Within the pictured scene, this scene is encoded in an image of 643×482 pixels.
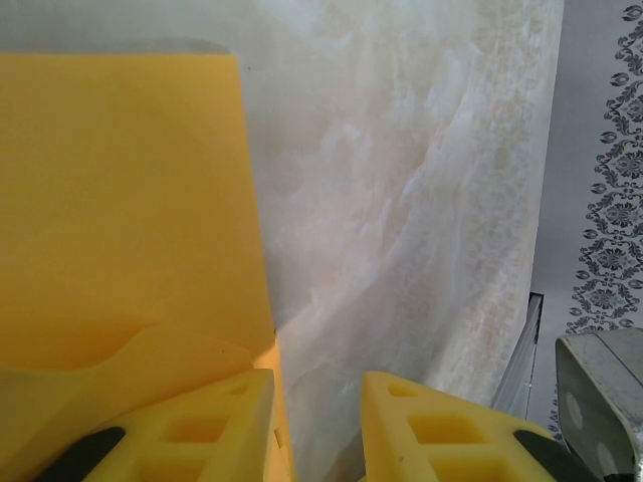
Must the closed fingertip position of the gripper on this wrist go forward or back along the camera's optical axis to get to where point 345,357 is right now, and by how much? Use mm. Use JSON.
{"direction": "forward", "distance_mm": 41}

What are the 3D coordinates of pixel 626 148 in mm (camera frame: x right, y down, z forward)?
(345, -107, 433)

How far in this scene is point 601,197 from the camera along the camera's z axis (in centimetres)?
46.6

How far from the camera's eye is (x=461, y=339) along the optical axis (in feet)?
0.832

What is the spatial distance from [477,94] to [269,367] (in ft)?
0.559

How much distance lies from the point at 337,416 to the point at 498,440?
86mm

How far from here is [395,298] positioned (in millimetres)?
159

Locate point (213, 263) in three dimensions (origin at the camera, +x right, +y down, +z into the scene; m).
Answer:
(-0.020, 0.004, 0.080)

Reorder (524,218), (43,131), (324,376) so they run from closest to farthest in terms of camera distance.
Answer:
(43,131) < (324,376) < (524,218)

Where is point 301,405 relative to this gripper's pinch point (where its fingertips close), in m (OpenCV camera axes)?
(-0.005, 0.014, 0.025)

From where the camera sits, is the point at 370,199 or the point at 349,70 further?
the point at 370,199

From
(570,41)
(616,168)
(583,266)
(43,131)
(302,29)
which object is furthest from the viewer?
(583,266)

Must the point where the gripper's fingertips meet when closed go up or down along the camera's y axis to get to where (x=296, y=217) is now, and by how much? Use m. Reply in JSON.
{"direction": "up", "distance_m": 0.041}

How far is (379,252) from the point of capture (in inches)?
5.58

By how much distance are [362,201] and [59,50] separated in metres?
0.088

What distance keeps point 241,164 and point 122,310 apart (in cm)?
3.6

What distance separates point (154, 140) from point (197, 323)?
0.036 m

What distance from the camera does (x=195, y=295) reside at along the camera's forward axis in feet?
0.255

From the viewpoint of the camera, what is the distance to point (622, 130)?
16.85 inches

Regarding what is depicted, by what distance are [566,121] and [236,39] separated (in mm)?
485

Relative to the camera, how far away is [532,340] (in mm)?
570

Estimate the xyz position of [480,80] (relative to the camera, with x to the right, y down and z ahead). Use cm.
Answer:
(8.3, -8.2, 19.7)

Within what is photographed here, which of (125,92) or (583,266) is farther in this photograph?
(583,266)

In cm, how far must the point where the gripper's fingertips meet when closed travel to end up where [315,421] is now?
4.1

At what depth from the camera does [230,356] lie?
88 millimetres

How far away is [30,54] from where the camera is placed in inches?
2.04

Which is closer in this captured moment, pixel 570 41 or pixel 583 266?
pixel 570 41
